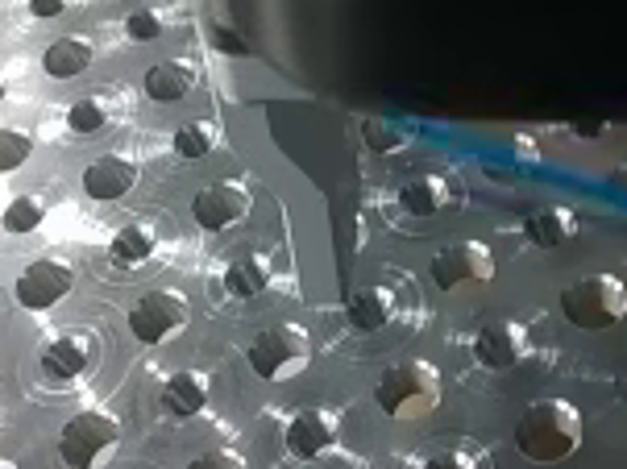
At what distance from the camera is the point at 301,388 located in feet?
0.58

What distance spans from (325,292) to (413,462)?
0.03 meters

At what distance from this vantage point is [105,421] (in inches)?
7.27

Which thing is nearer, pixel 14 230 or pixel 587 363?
pixel 587 363

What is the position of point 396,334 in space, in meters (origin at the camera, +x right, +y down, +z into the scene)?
(0.012, 0.014, 0.178)

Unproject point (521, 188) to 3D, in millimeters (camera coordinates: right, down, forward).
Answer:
(31, -7, 185)

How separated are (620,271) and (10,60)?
114 millimetres

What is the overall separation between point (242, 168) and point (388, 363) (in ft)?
0.14

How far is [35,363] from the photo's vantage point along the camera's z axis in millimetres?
192

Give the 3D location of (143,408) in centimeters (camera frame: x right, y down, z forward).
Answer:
(-2.4, 2.5, 18.3)

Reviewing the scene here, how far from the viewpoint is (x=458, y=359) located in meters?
0.17

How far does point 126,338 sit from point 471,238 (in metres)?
0.05

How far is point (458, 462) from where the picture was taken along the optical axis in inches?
6.55

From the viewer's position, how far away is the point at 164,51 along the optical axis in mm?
218

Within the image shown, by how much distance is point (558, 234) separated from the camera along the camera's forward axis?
0.18 m

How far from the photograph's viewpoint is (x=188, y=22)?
0.22 metres

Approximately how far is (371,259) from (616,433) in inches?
1.78

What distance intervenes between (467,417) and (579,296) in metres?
0.02

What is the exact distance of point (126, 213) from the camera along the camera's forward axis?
0.663 ft
